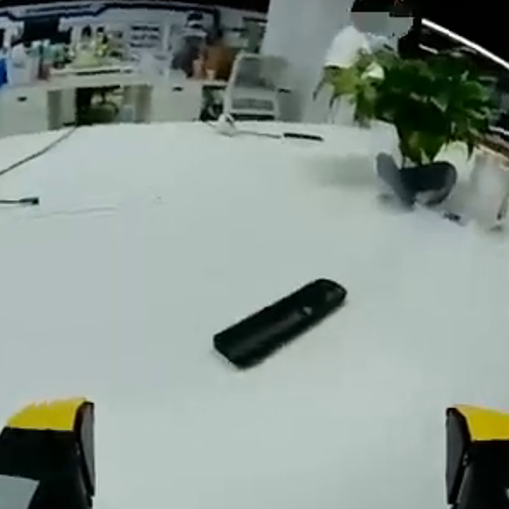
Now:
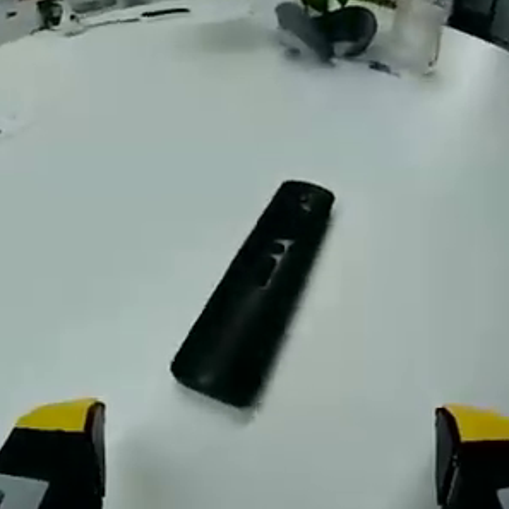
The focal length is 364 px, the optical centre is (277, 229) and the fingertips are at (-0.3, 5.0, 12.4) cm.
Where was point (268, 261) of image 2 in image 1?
[288, 314]
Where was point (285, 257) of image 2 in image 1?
[302, 317]
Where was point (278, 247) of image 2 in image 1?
[302, 311]
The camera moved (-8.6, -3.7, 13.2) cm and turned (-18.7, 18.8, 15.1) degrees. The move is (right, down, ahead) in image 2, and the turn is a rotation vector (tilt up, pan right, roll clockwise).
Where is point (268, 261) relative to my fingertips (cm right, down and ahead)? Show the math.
Match in image 1: (288, 314)
Lens distortion: small
Corrected for the turn = (288, 314) rotated by (18.7, -18.8, -15.1) degrees = (173, 205)
Shift in x = 173 - 268 = -95 px
Pixels from centre = 173 - 277 = -104 px
Depth = (focal length × move right - pixels from centre × move ahead) / shift = (364 × (-8.6) - (-104) × 13.2) / (-95) = (-3130.4 - (-1372.8)) / (-95) = -1757.6 / (-95) = 18.5 cm
Right of the camera = (x - centre x) × depth / focal length = (268 - 277) × 18.5 / 364 = -0.5 cm
Down from the camera = (y - centre y) × depth / focal length = (261 - 229) × 18.5 / 364 = 1.6 cm
From the fingertips = (right, down, depth) - fingertips = (-0.5, 1.6, 18.5) - (-0.3, 5.0, 12.4) = (-0.2, -3.4, 6.1) cm
Would the fingertips close on that exact spot? no
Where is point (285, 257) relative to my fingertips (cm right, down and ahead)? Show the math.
Match in image 1: (302, 317)
Lens distortion: small
Corrected for the turn = (302, 317) rotated by (18.7, -18.8, -15.1) degrees = (188, 204)
Shift in x = 188 - 285 = -97 px
Pixels from centre = 188 - 277 = -89 px
Depth = (focal length × move right - pixels from centre × move ahead) / shift = (364 × (-8.6) - (-89) × 13.2) / (-97) = (-3130.4 - (-1174.8)) / (-97) = -1955.6 / (-97) = 20.2 cm
Right of the camera = (x - centre x) × depth / focal length = (285 - 277) × 20.2 / 364 = 0.4 cm
Down from the camera = (y - centre y) × depth / focal length = (257 - 229) × 20.2 / 364 = 1.6 cm
From the fingertips = (right, down, depth) - fingertips = (0.4, 1.6, 20.2) - (-0.3, 5.0, 12.4) = (0.7, -3.4, 7.8) cm
Would the fingertips close on that exact spot? no
